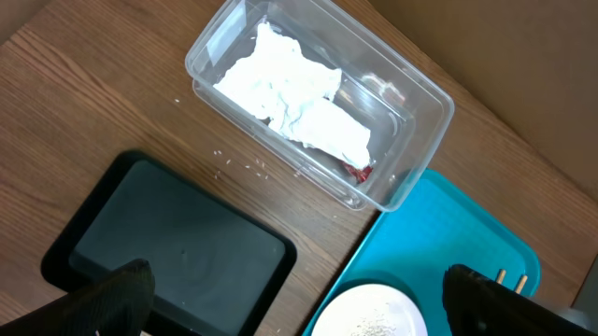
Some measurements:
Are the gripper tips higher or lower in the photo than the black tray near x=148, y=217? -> Lower
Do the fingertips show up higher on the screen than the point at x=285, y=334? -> Yes
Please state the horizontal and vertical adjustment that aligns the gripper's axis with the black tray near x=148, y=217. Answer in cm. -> Left 21.0 centimeters; down 17.1 centimeters
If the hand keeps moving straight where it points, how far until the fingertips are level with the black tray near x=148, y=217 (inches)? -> 10.7 inches
